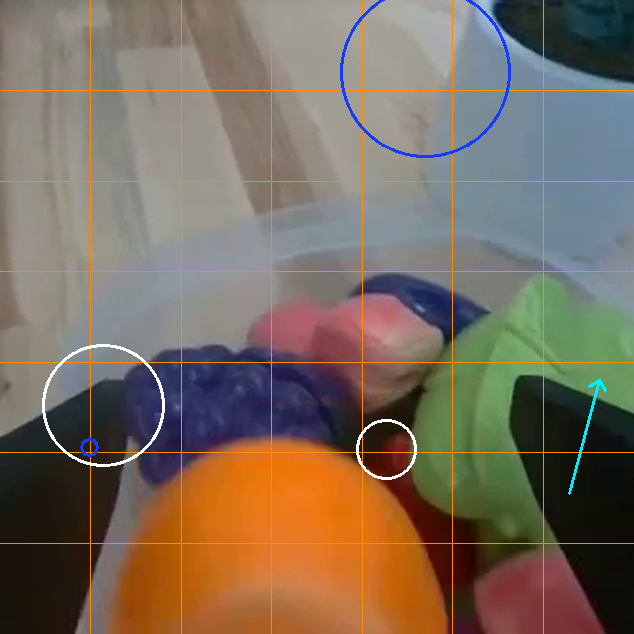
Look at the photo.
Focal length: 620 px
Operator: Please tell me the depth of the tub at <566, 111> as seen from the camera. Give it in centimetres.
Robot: approx. 20.7 cm
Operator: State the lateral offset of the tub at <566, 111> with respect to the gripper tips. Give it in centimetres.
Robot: 9.1 cm to the right
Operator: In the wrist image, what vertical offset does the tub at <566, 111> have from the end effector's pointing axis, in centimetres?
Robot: 4.1 cm up
